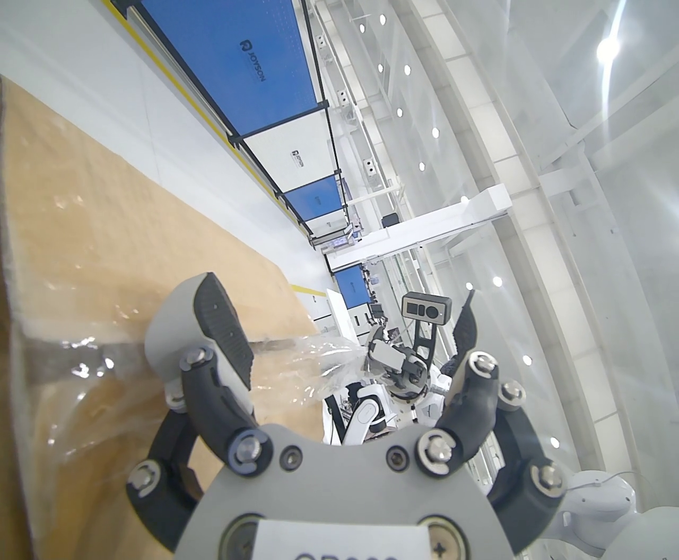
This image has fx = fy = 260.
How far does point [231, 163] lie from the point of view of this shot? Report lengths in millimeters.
It's roughly 2536 mm from the lens.

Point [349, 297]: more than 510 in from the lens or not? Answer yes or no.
no

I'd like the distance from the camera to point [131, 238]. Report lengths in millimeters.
119 mm or so.

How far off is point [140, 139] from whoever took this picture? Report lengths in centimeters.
The camera is 127.0 cm from point [140, 139].

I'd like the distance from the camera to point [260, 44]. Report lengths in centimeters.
Point [260, 44] sits about 187.5 cm away.

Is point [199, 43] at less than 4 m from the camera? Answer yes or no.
yes

